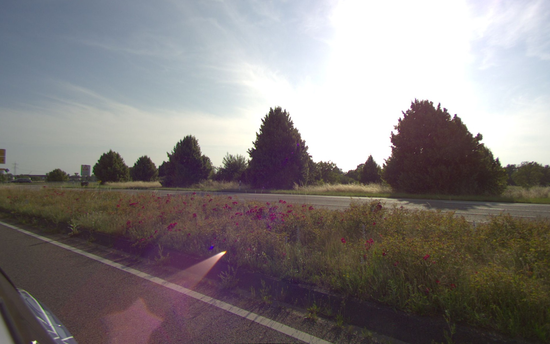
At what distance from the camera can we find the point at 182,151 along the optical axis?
4094cm

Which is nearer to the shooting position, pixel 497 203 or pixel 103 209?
pixel 103 209

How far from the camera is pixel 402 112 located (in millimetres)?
25242

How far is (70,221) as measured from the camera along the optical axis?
7882 millimetres

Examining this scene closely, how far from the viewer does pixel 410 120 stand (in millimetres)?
24207

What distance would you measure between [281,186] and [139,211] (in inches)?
944

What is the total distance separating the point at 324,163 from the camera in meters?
70.8

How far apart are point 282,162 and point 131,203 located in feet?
73.3

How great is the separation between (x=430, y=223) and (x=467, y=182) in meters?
21.3

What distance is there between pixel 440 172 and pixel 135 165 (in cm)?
7493

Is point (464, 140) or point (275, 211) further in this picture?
point (464, 140)

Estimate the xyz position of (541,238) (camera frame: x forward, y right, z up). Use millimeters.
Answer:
(3559, 3371, -820)

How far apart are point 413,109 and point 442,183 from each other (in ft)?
23.7

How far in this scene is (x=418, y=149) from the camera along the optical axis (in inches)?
915

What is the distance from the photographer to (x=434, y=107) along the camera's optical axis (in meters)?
24.9

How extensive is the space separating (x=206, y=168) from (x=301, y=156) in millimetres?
16880

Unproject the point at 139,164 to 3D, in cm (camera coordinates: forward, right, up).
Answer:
(7701, -3540, 184)

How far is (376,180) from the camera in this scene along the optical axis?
4419 centimetres

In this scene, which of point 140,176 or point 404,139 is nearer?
point 404,139

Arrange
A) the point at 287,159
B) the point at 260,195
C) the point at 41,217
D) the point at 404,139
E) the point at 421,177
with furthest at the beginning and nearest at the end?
the point at 287,159 > the point at 404,139 > the point at 421,177 > the point at 260,195 > the point at 41,217

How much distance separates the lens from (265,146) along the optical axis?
3150 cm

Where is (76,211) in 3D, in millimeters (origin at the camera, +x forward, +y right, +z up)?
(8530, -5803, -1179)

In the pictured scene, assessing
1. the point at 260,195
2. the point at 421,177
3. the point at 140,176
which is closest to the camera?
the point at 260,195
